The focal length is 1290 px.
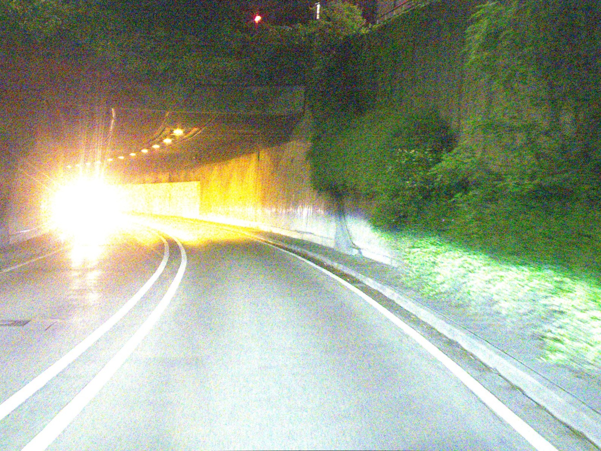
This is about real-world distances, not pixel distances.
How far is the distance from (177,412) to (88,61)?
128 feet

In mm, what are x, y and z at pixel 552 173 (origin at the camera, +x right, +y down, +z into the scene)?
(2866, -582, 14580)

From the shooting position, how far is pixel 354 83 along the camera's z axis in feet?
127

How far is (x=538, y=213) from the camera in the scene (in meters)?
14.2

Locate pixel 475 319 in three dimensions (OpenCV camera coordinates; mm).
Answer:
(2144, 1146, 15735)

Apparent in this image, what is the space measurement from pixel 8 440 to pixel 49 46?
3540 centimetres

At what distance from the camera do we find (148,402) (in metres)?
9.55

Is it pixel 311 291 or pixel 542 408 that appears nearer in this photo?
pixel 542 408

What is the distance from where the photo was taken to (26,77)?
39.5 metres

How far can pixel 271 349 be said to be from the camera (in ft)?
43.2

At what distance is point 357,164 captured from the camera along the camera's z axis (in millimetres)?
31104

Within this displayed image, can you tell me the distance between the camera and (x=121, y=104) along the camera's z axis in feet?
163

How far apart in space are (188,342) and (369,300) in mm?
6764

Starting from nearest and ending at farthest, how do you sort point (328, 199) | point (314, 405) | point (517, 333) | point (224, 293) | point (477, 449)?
point (477, 449), point (314, 405), point (517, 333), point (224, 293), point (328, 199)

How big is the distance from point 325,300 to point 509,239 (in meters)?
5.88

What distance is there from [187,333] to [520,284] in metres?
3.80

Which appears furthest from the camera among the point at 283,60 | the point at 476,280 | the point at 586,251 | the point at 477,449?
the point at 283,60

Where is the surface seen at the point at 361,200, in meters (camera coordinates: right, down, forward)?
(1.68, -0.69, 35.44)

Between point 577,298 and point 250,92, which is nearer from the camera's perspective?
point 577,298

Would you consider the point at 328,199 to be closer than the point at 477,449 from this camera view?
No

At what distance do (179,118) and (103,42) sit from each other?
9464 mm

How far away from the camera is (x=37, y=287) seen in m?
20.8

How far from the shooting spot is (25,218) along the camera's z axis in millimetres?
37891
